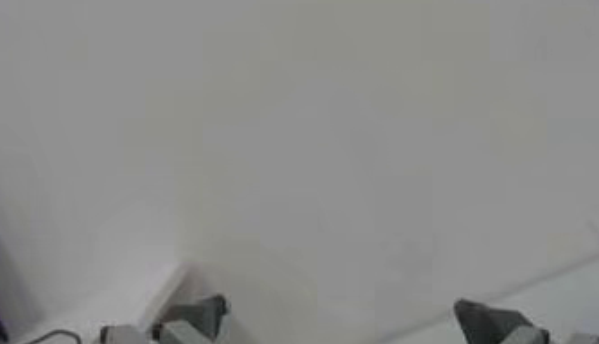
what depth is the surface at (94, 278) at
Report lengths in cm. Leave out the unit.
78.2
Find the distance between the surface at (436, 42) and the camera. Report lengths in cm. Leave out the unit.
65.6
How far into the scene is the surface at (271, 199), counting from the camera in cm? Leave out the unit.
72.6
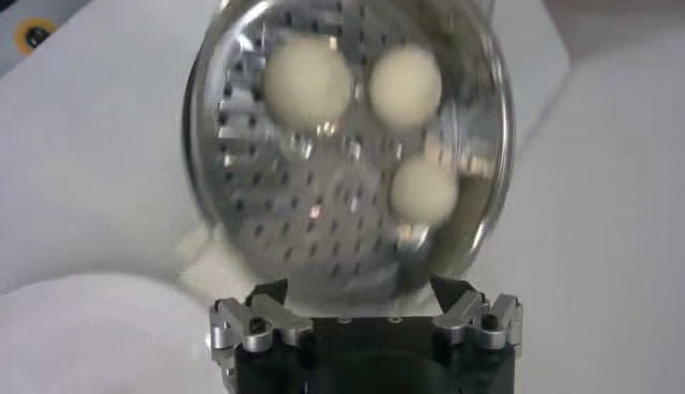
what depth is the surface at (363, 244) at
Report lengths in cm. Leave out the unit.
36.5
Find the distance between the tray at pixel (322, 225) and the camera. Report lengths in cm. Leave out the unit.
34.3
How far into the scene is the surface at (222, 167), counting from the camera in cm? Leave out the unit.
29.1
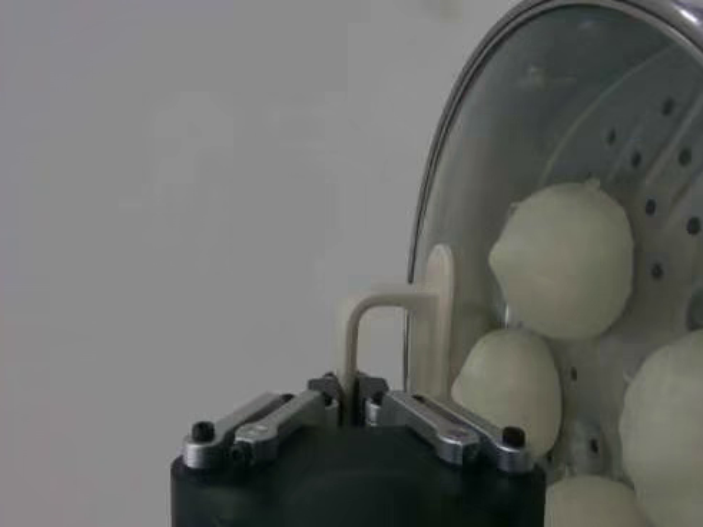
what depth is the surface at (411, 181) at
Report lengths in cm. Leave out the unit.
51.6
Find the distance between the surface at (120, 271) and the camera. Report lengths in cm. Leave out the unit.
48.4
How far into the scene is the surface at (125, 95), counting from the camera in cm? Leave out the unit.
47.5
